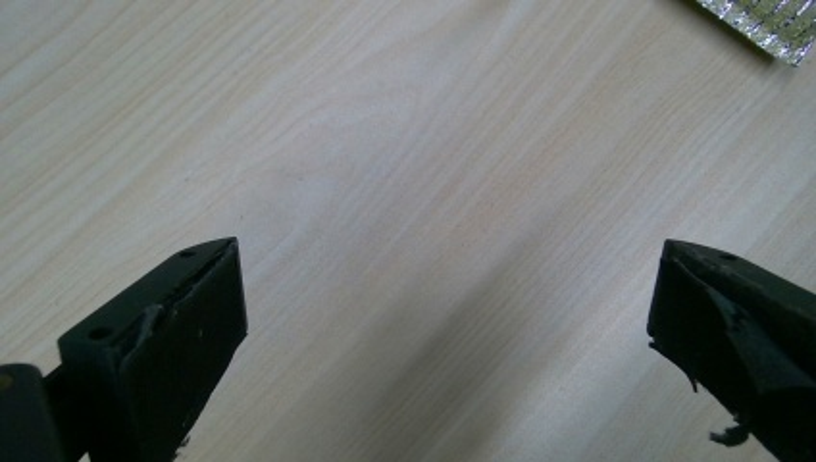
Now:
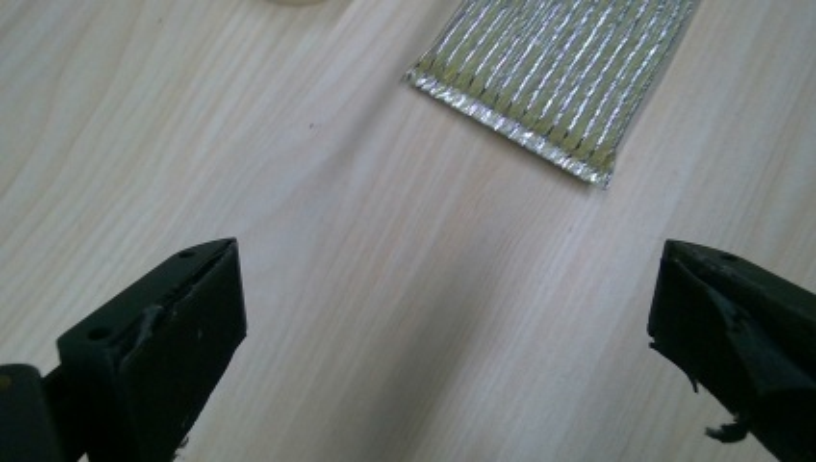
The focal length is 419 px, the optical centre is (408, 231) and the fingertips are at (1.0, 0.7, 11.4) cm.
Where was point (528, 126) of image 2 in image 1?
out of view
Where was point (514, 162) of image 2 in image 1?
[689, 27]
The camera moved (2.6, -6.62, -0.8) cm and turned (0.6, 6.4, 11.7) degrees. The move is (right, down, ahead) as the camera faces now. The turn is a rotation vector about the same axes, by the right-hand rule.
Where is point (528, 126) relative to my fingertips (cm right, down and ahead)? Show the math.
In image 1: out of view, so can't triangulate
Depth ~ 18.2 cm
Right of the camera = (x - centre x) * depth / focal length = (528 - 408) * 18.2 / 419 = 5.2 cm
Down from the camera = (y - centre y) * depth / focal length = (126 - 231) * 18.2 / 419 = -4.6 cm
Offset = (right, down, depth) - fingertips = (5.2, -4.6, 18.2) - (1.0, 0.7, 11.4) = (4.2, -5.3, 6.8) cm
Between the fingers? no
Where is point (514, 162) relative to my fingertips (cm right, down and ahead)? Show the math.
In image 1: (689, 27)
Lens distortion: small
Without the rotation = (689, 27) rotated by (-0.6, -6.4, -11.7) degrees = (582, -1)
Disparity in y = -1 - 162 = -163 px
Pixels from centre = -1 - 231 = -232 px
Depth = (focal length * move down - pixels from centre * move ahead) / disparity = (419 * (-6.62) - (-232) * (-0.8)) / (-163) = (-2773.78 - 185.6) / (-163) = -2959.38 / (-163) = 18.2 cm
Right of the camera = (x - centre x) * depth / focal length = (514 - 408) * 18.2 / 419 = 4.6 cm
Down from the camera = (y - centre y) * depth / focal length = (162 - 231) * 18.2 / 419 = -3.0 cm
Offset = (right, down, depth) - fingertips = (4.6, -3.0, 18.2) - (1.0, 0.7, 11.4) = (3.6, -3.7, 6.8) cm
Between the fingers? no
